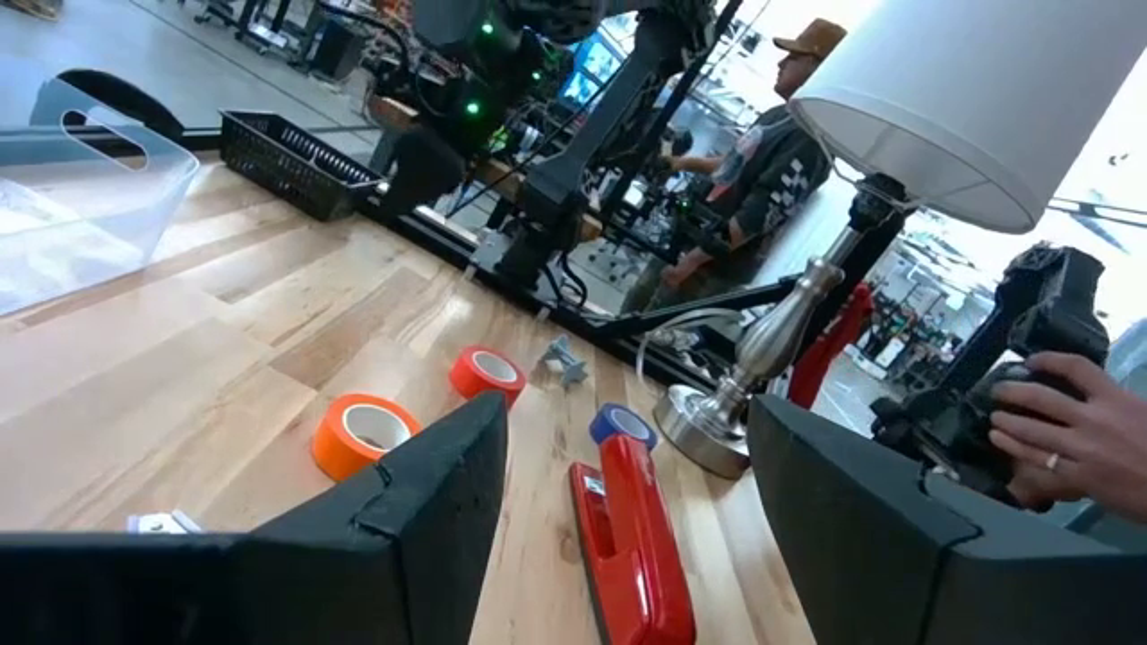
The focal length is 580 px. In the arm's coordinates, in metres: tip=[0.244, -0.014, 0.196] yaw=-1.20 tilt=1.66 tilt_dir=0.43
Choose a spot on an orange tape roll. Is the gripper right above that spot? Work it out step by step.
Orange tape roll: at (368, 423)
Going straight down, the gripper lands: below the image
Gap right in the image ~ -0.071 m
Gap up in the image ~ 0.237 m
Image right, in the arm's axes = (cos(yaw), sin(yaw)) = (cos(-1.20), sin(-1.20)) = (0.362, -0.932)
Image up, in the arm's axes = (-sin(yaw), cos(yaw)) = (0.932, 0.362)
Move = gap right * image right + gap up * image up = -0.071 * (0.362, -0.932) + 0.237 * (0.932, 0.362) = (0.195, 0.152) m
Target = tip + move = (0.244, -0.014) + (0.195, 0.152) = (0.439, 0.138) m
Distance to move = sqrt(0.195**2 + 0.152**2) = 0.247 m
Lined up (within 0.02 m)? 0.247 >= 0.02, so no
